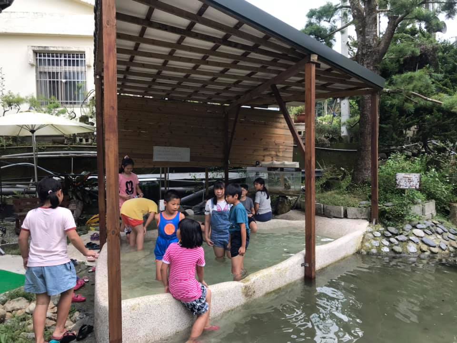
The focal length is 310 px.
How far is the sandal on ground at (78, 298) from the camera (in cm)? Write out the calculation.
Edges: (72, 297), (86, 299)
Real span ≈ 17.1 cm
Span in the image = √((86 - 72)² + (299 - 297)²) = 14 px
Depth = focal length · real span / span in the image = 310 · 17.1 / 14 = 378.6 cm
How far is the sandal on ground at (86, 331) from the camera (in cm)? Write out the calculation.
Edges: (76, 340), (92, 325)
Real span ≈ 20.9 cm
Span in the image = √((92 - 76)² + (340 - 325)²) = 22 px
Depth = focal length · real span / span in the image = 310 · 20.9 / 22 = 294.5 cm
